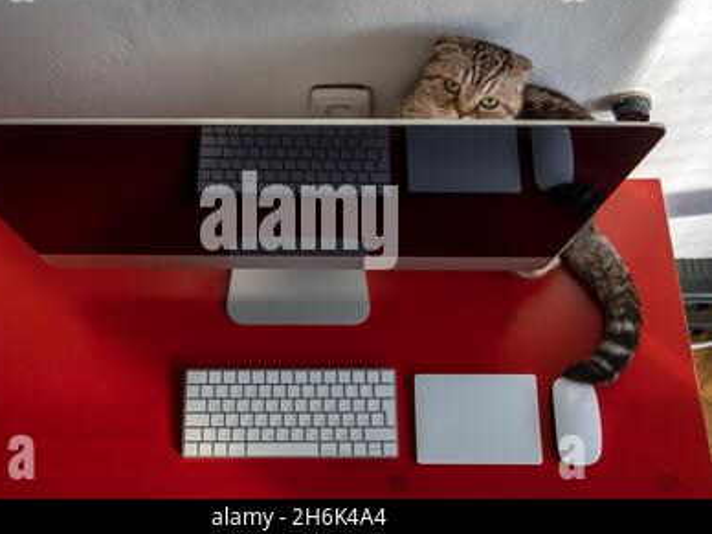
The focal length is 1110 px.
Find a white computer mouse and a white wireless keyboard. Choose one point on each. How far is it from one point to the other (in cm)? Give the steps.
White computer mouse: pixel (577, 422), depth ≈ 137.4 cm
White wireless keyboard: pixel (290, 413), depth ≈ 138.4 cm
Gap across the image ≈ 35.4 cm
Depth gap = 138.4 - 137.4 = 1.0 cm
Straight-line distance = √(gap across the image² + depth gap²) = √(35.4² + 1.0²) = 35.4 cm
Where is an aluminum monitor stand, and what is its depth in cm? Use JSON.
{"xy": [298, 296], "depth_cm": 145.0}
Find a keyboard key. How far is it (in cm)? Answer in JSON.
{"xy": [283, 450], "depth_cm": 137.1}
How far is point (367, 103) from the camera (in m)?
1.440
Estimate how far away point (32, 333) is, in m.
1.461
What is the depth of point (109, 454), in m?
1.385
